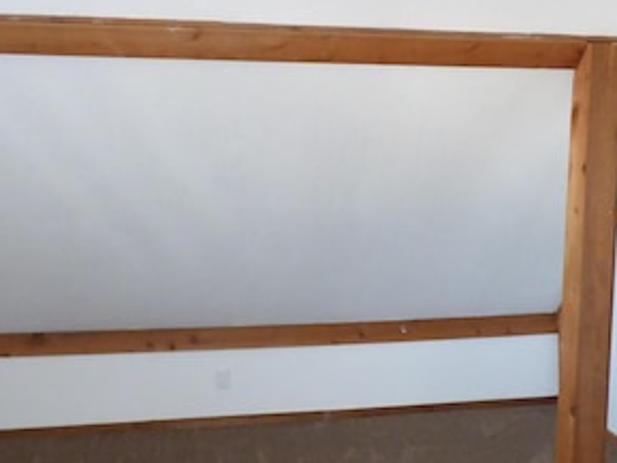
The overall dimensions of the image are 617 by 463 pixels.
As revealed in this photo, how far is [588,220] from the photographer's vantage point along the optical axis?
2.94 metres

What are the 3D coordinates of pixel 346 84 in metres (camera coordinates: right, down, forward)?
(0.14, -0.50, 3.01)

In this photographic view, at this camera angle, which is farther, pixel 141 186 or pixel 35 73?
pixel 141 186

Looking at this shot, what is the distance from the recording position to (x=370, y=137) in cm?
322

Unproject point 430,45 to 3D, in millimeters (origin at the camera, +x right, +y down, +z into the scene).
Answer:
(393, -588, 2790)

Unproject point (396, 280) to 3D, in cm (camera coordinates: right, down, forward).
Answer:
(42, 23, 404)

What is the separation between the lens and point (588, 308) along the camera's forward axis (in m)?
2.98

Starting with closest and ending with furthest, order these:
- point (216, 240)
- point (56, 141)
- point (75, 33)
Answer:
point (75, 33), point (56, 141), point (216, 240)

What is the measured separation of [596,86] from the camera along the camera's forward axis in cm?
290

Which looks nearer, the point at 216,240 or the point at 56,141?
the point at 56,141

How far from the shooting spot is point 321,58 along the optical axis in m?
2.77

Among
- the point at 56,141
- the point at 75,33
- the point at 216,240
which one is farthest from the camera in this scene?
the point at 216,240

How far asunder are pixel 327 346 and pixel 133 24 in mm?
2128

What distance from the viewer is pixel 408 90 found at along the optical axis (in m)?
3.06

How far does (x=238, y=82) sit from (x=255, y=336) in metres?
1.66

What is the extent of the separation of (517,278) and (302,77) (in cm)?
175

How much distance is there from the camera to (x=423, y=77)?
3024 mm

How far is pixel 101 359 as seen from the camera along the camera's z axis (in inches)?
165

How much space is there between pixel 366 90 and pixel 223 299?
1.43m

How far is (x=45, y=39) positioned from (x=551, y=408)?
311 cm

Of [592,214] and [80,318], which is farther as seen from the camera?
[80,318]

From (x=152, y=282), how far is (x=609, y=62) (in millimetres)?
2131

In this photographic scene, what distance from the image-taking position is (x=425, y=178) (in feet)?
11.3
